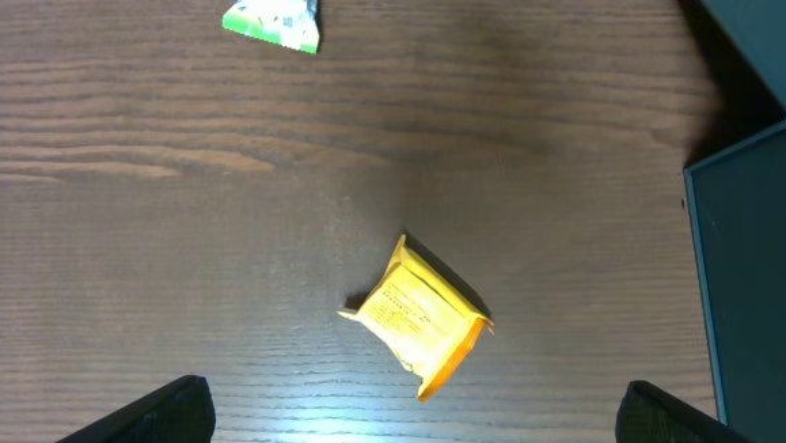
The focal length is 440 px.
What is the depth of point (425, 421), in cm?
26.3
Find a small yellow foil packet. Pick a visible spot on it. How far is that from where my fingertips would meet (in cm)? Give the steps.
Where the fingertips would meet: pixel (407, 401), depth ≈ 9.5 cm
Small yellow foil packet: pixel (416, 311), depth ≈ 24.2 cm
Forward = object depth − fingertip depth = 24.2 − 9.5 = 14.7 cm
Right of the fingertips ≈ 0.3 cm
Down from the fingertips ≈ 0.3 cm
Total distance = √(forward² + right² + down²) = √(14.7² + 0.3² + 0.3²) = 14.7 cm
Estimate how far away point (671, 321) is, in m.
0.27
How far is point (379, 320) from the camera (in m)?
0.24
